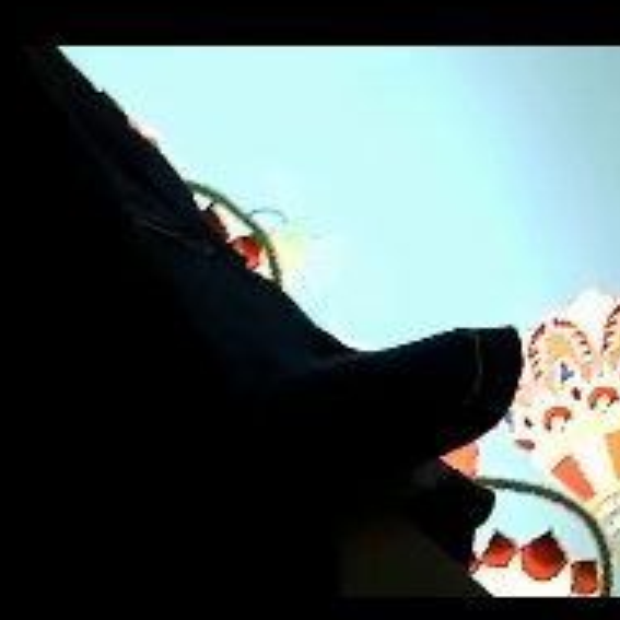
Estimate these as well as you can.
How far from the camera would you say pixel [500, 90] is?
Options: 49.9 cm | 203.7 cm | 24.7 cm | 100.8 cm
49.9 cm

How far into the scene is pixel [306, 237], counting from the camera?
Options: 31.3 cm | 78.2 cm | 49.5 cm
49.5 cm

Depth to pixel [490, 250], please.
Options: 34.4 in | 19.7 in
19.7 in

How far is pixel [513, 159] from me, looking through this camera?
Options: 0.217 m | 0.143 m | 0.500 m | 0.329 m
0.500 m

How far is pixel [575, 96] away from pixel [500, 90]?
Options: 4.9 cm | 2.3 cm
4.9 cm

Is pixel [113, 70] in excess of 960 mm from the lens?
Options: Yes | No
No

